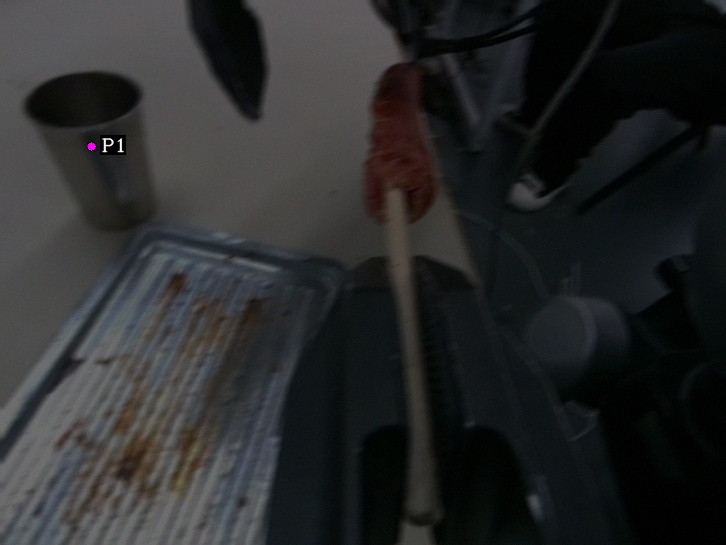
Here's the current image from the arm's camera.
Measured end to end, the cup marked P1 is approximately 10.6 cm.
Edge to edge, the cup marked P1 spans 6.0 cm.
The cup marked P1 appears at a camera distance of 29.8 cm.
